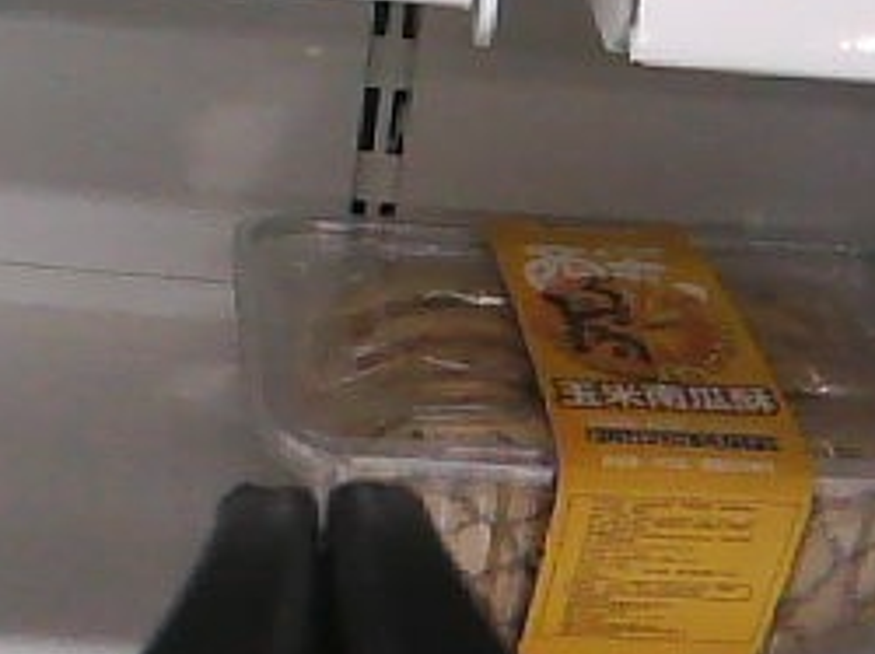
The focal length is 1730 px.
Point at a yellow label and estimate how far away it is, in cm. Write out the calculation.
Pixel: (684, 459)
Edges: (558, 452), (799, 432)
Size in the image = √((799 - 558)² + (452 - 432)²) = 242 px
True size ≈ 7.3 cm
Depth = focal length × true size / size in the image = 1730 × 7.3 / 242 = 52.2 cm
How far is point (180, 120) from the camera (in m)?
0.677
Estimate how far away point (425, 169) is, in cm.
68.3
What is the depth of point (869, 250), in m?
0.629
